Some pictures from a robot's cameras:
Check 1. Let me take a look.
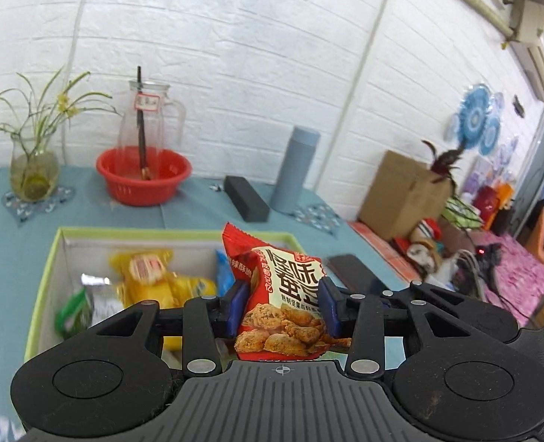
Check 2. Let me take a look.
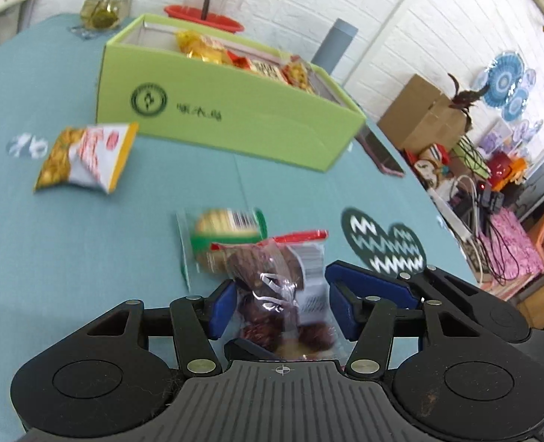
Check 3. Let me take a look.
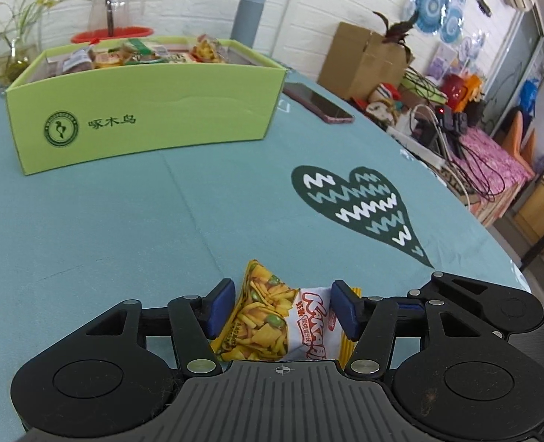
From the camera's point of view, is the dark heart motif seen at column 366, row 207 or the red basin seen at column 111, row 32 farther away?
the red basin
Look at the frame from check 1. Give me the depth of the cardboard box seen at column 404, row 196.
approximately 29.9 inches
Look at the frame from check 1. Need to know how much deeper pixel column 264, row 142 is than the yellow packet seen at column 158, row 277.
approximately 16.7 inches
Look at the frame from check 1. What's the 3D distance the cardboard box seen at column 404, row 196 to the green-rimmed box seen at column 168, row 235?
approximately 27.4 inches
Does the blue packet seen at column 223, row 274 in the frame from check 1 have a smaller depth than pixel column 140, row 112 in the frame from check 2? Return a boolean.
false
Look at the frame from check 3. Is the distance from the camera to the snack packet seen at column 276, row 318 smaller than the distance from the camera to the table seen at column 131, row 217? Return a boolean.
true
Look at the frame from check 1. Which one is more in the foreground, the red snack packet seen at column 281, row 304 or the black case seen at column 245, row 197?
the red snack packet
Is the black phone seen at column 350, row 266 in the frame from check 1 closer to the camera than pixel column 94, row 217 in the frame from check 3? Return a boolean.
false
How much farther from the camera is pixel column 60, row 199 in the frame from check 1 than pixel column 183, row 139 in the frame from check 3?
5.3 inches
